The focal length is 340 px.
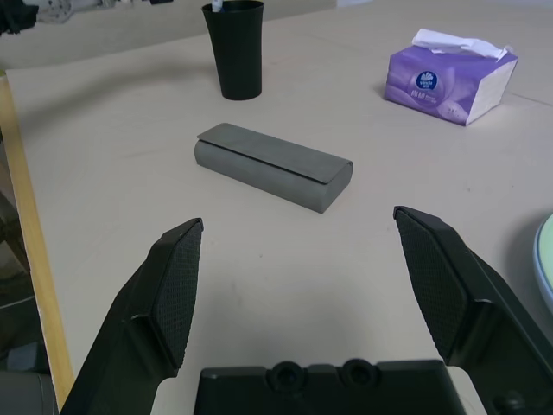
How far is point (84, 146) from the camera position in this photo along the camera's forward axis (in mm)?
415

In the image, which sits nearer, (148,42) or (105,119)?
(105,119)

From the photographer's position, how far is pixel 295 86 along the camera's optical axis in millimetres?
531

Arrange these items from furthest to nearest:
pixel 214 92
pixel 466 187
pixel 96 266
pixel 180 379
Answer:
1. pixel 214 92
2. pixel 466 187
3. pixel 96 266
4. pixel 180 379

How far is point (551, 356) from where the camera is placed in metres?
0.065

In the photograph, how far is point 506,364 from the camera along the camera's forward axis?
7.3 centimetres

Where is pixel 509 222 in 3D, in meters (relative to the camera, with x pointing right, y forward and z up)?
(0.201, 0.284, -0.013)

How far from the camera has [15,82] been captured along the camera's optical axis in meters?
0.594

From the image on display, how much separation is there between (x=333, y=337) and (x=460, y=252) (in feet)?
0.463

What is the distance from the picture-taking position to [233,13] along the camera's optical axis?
416mm

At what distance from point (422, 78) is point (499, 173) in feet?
0.514

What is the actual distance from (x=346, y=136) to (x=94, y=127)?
0.331 m

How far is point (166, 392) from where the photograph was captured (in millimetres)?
193

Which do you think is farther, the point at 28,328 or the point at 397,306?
the point at 28,328

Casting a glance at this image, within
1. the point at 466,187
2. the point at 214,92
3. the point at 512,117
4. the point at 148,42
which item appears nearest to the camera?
the point at 466,187

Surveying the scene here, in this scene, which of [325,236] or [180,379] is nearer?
[180,379]

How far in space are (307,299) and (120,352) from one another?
17.6 centimetres

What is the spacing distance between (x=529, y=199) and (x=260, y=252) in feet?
0.817

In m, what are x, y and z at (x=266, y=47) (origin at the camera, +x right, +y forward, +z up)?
(-0.010, 0.696, 0.326)

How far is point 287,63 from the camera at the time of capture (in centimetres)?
61.5

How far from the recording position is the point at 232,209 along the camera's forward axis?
315 mm

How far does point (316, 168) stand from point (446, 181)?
13.4cm

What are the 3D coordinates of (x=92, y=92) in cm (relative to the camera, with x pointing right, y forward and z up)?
(-29.0, 54.7, 18.5)
